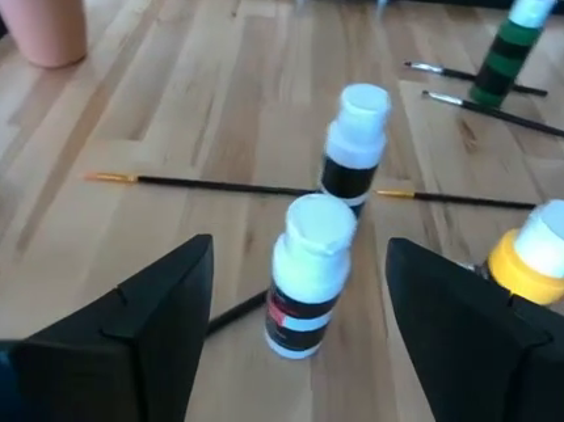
Is my end effector aligned on the small white-capped paint bottle located at column 310, row 260 inside 2 inches? True or false?
true
How far does the hand need to go straight ahead to be even with the small white-capped paint bottle located at column 310, row 260?
The small white-capped paint bottle located at column 310, row 260: 2.0 inches.
The distance from the gripper fingertips to the white cap located at column 560, row 237 is what?
4.8 inches, roughly.
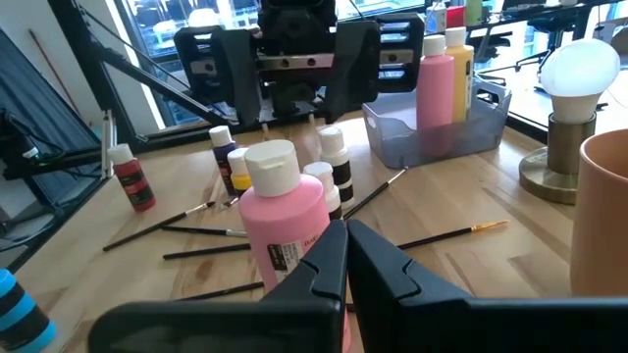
Is my end effector aligned on the pink bottle located at column 285, row 215 inside 0.8 inches? True or false?
false
How far does the hand need to go straight ahead to be even with the yellow bottle located at column 458, row 50?
The yellow bottle located at column 458, row 50: 14.9 inches.
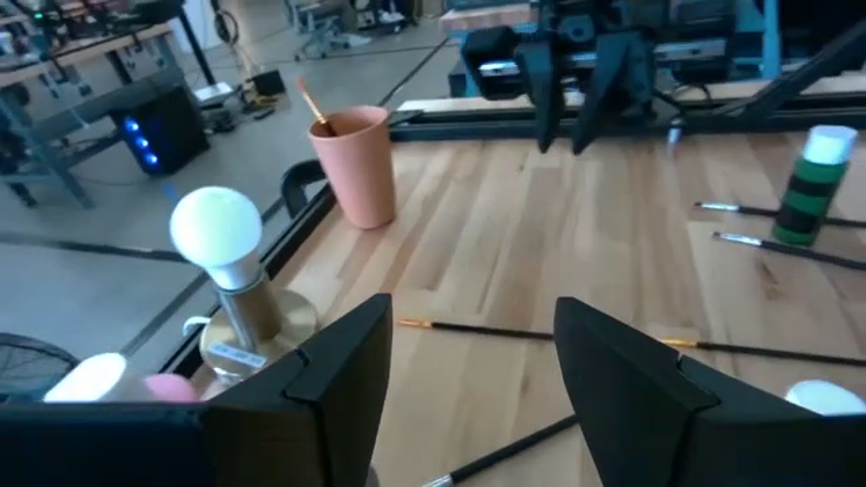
How far does the hand need to go straight ahead to be even with the white cap located at column 831, row 141?
The white cap located at column 831, row 141: 9.6 inches.
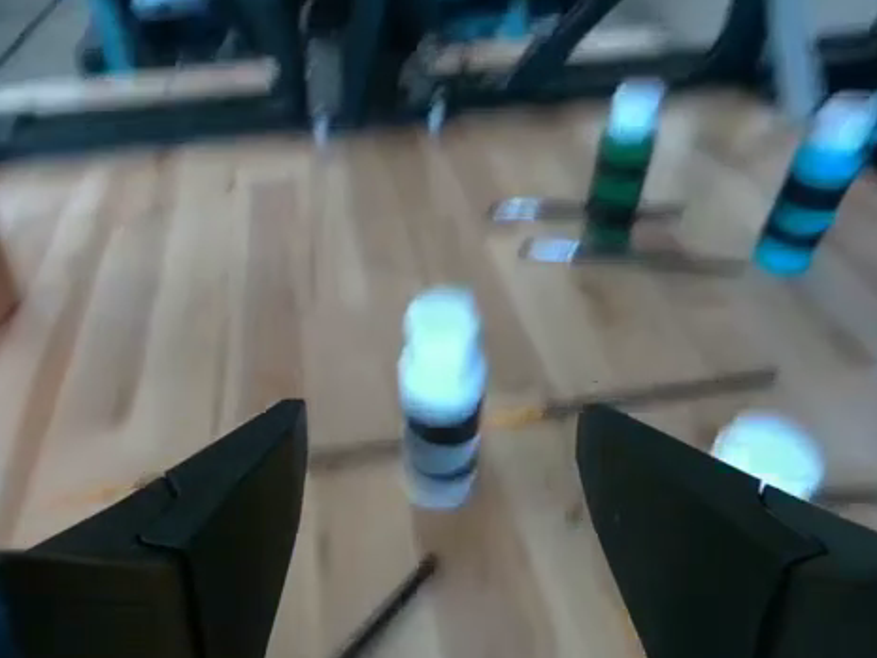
How far does the hand need to go straight ahead to be even with the green bottle located at column 627, row 140?
The green bottle located at column 627, row 140: 11.3 inches.
